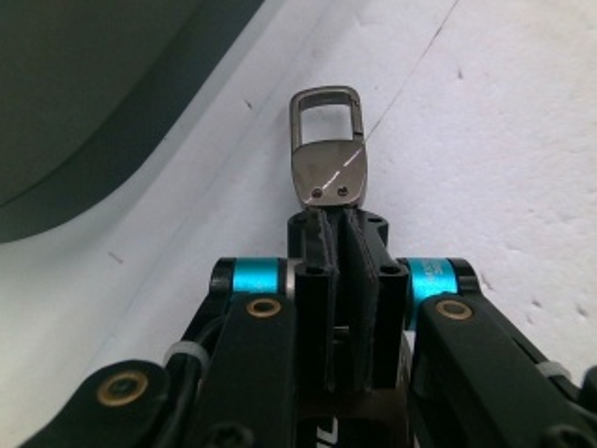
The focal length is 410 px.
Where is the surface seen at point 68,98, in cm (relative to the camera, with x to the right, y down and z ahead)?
(-7.8, -4.2, 13.5)

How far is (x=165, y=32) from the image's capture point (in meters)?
0.14

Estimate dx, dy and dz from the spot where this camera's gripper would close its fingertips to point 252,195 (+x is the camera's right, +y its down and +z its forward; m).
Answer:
(-0.023, -0.017, 0.017)

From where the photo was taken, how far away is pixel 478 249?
129 millimetres

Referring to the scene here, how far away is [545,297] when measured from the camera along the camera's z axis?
0.417 feet

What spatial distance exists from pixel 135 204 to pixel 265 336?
3.39 inches

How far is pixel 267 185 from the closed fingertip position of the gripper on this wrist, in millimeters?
32

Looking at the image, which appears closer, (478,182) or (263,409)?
(263,409)

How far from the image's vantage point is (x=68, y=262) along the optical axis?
0.13m

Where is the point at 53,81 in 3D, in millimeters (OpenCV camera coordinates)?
(-83, -48, 136)

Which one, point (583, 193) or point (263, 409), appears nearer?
point (263, 409)

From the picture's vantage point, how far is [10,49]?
13.7 cm

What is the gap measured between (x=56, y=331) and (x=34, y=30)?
102 millimetres

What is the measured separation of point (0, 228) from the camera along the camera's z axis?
0.11 meters

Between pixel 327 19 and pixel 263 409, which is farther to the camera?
pixel 327 19

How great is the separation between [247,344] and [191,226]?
75 millimetres

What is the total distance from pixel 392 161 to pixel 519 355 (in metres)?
0.08

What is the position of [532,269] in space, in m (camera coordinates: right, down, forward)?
(0.074, 0.014, 0.128)

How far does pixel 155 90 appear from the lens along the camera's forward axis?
0.373 ft

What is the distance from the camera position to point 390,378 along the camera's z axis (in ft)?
0.25

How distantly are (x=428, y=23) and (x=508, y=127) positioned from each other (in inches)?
1.77

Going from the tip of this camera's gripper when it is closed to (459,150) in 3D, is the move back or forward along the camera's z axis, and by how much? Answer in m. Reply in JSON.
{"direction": "forward", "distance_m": 0.019}

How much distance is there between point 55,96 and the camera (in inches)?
5.31

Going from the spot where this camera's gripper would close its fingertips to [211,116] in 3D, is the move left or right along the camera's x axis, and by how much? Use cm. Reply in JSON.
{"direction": "left", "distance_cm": 3.7}

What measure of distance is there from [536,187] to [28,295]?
167mm
